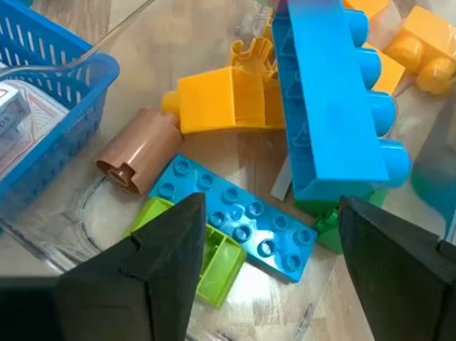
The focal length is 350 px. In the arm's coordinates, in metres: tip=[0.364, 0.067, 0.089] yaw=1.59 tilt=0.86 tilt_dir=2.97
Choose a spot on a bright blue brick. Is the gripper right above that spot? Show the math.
Bright blue brick: at (277, 239)
Going straight down, the gripper lands at: (227, 256)
Offset right in the image ~ 0.031 m
Offset up in the image ~ 0.013 m
Image right, in the arm's axes = (cos(yaw), sin(yaw)) = (cos(1.59), sin(1.59)) = (-0.019, 1.000)
Image up, in the arm's axes = (-sin(yaw), cos(yaw)) = (-1.000, -0.019)
Move = offset right * image right + offset up * image up = 0.031 * (-0.019, 1.000) + 0.013 * (-1.000, -0.019) = (-0.014, 0.031) m
Goal = tip + move = (0.364, 0.067) + (-0.014, 0.031) = (0.350, 0.098) m
Distance to move = sqrt((-0.014)**2 + 0.031**2) = 0.034 m
Lined up (within 0.02 m)? 0.034 >= 0.02, so no
